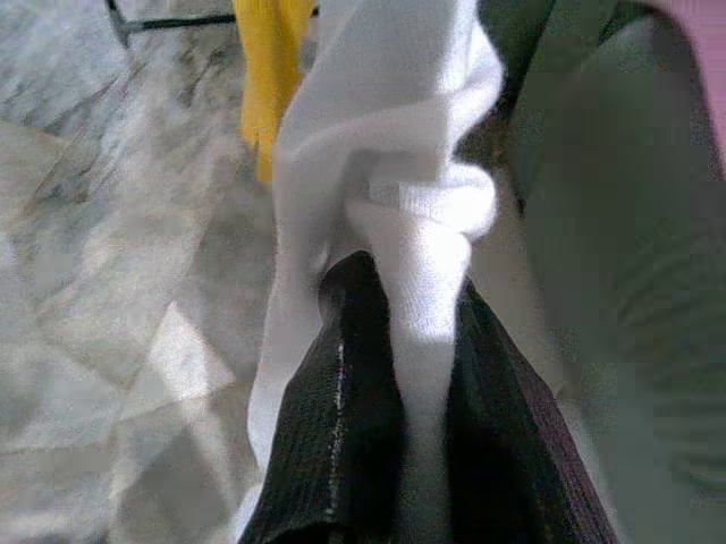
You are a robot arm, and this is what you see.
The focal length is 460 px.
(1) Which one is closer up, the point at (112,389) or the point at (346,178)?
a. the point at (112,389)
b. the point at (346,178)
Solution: b.
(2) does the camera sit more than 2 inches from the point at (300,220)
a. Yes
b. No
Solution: a.
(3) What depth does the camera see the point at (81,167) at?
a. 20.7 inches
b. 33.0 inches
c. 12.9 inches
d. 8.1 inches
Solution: b.
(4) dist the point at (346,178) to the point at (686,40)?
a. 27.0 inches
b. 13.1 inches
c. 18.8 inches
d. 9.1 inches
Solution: c.
